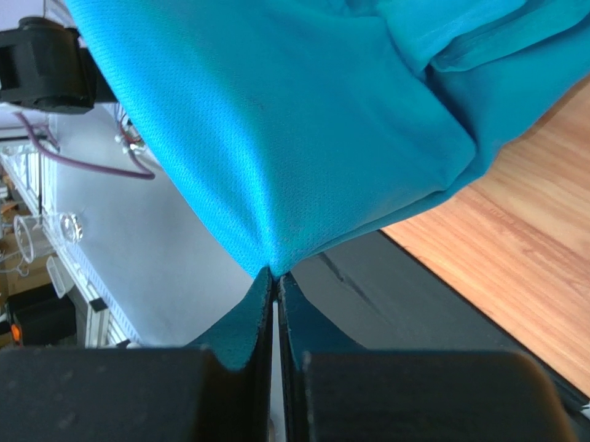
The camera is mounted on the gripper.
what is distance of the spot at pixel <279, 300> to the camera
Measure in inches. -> 4.3 in
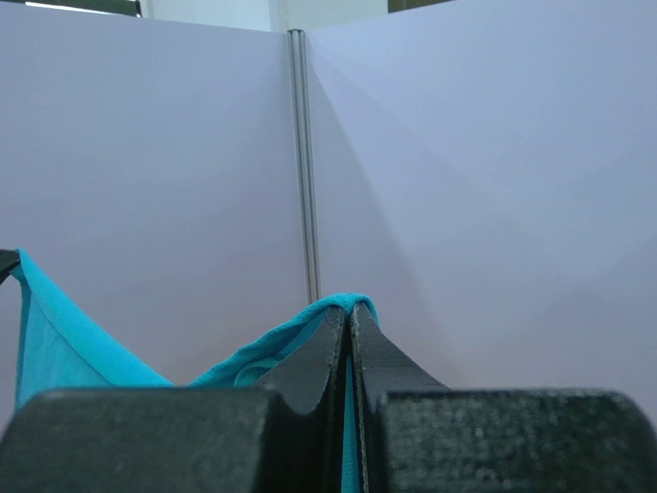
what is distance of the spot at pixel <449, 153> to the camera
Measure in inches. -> 24.8 in
